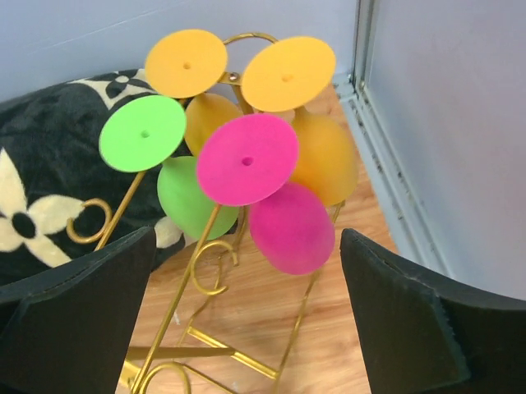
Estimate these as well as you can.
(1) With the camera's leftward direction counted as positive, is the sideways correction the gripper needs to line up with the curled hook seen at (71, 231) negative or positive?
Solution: Positive.
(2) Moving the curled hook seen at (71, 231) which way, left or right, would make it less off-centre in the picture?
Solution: Right.
